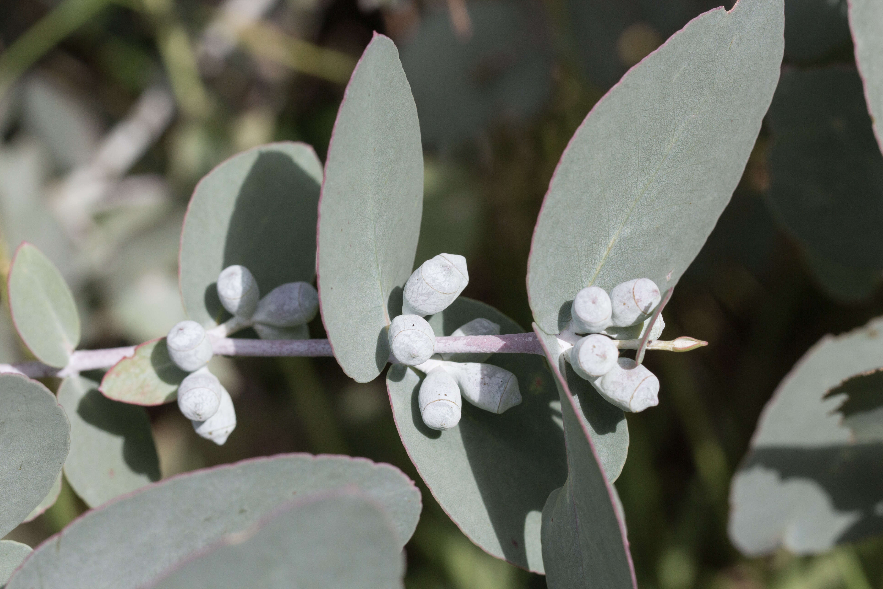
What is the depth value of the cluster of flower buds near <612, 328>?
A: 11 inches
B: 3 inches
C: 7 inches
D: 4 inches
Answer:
D
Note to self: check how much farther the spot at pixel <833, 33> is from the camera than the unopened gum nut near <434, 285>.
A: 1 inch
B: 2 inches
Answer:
B
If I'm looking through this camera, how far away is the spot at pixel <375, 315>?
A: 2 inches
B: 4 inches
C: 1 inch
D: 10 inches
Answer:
B
